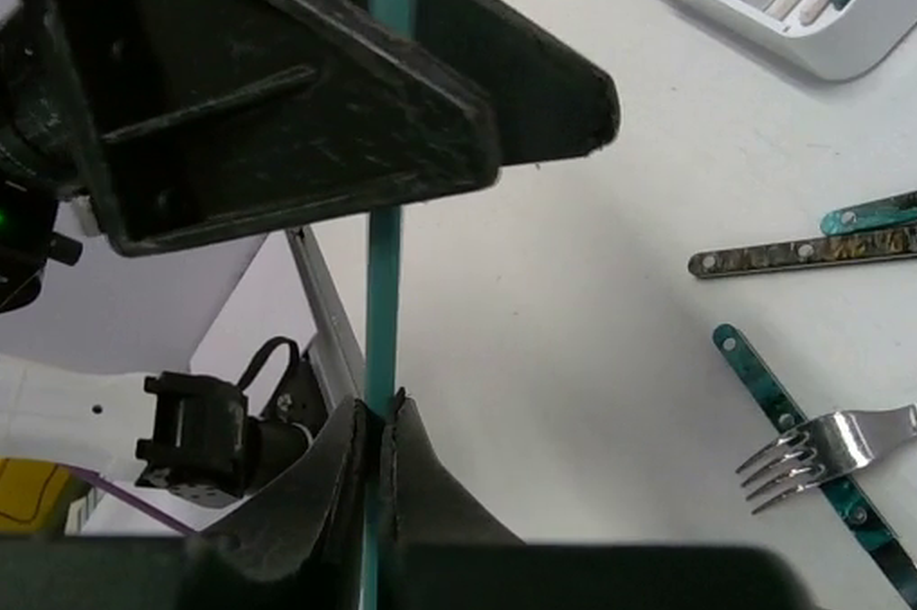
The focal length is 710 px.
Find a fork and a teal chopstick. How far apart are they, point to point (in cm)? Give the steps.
Fork: at (829, 447), depth ≈ 27.7 cm
Teal chopstick: at (393, 2), depth ≈ 11.5 cm
Gap across the image ≈ 19.6 cm
Depth gap = 27.7 − 11.5 = 16.2 cm
Straight-line distance = √(gap across the image² + depth gap²) = √(19.6² + 16.2²) = 25.4 cm
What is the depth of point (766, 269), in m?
0.329
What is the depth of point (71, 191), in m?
0.233
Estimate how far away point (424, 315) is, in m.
0.534
